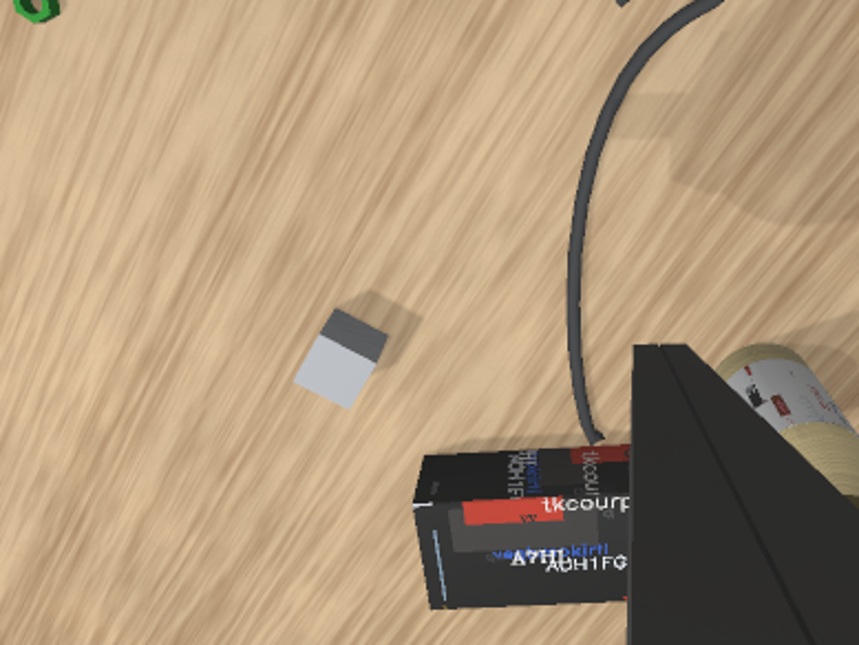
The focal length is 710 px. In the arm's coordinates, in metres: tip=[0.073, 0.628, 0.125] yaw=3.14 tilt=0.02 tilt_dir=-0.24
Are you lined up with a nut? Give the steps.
Nut: pixel (27, 5)
Going straight down, the gripper lands at: (597, 189)
Offset right in the image: about -0.214 m
Offset up in the image: about 0.077 m
Image right, in the arm's axes = (cos(yaw), sin(yaw)) = (cos(3.14), sin(3.14)) = (-1.000, 0.002)
Image up, in the arm's axes = (-sin(yaw), cos(yaw)) = (-0.002, -1.000)
Move = offset right * image right + offset up * image up = -0.214 * (-1.000, 0.002) + 0.077 * (-0.002, -1.000) = (0.214, -0.077) m
Goal = tip + move = (0.073, 0.628) + (0.214, -0.077) = (0.287, 0.551) m
Distance to move = sqrt(0.214^2 + (-0.077)^2) = 0.227 m
Lined up (within 0.02 m)? 0.227 >= 0.02, so no
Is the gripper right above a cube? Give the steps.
Cube: pixel (341, 358)
Going straight down, the gripper lands at: (597, 189)
Offset right in the image: about -0.108 m
Offset up in the image: about -0.063 m
Image right, in the arm's axes = (cos(yaw), sin(yaw)) = (cos(3.14), sin(3.14)) = (-1.000, 0.002)
Image up, in the arm's axes = (-sin(yaw), cos(yaw)) = (-0.002, -1.000)
Move = offset right * image right + offset up * image up = -0.108 * (-1.000, 0.002) + (-0.063) * (-0.002, -1.000) = (0.108, 0.063) m
Goal = tip + move = (0.073, 0.628) + (0.108, 0.063) = (0.181, 0.691) m
Distance to move = sqrt(0.108^2 + 0.063^2) = 0.125 m
Lined up (within 0.02 m)? 0.125 >= 0.02, so no
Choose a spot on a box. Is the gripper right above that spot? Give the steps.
Box: pixel (524, 526)
Going straight down, the gripper lands at: (597, 189)
Offset right in the image: about -0.033 m
Offset up in the image: about -0.144 m
Image right, in the arm's axes = (cos(yaw), sin(yaw)) = (cos(3.14), sin(3.14)) = (-1.000, 0.002)
Image up, in the arm's axes = (-sin(yaw), cos(yaw)) = (-0.002, -1.000)
Move = offset right * image right + offset up * image up = -0.033 * (-1.000, 0.002) + (-0.144) * (-0.002, -1.000) = (0.033, 0.144) m
Goal = tip + move = (0.073, 0.628) + (0.033, 0.144) = (0.106, 0.772) m
Distance to move = sqrt(0.033^2 + 0.144^2) = 0.148 m
Lined up (within 0.02 m)? 0.148 >= 0.02, so no
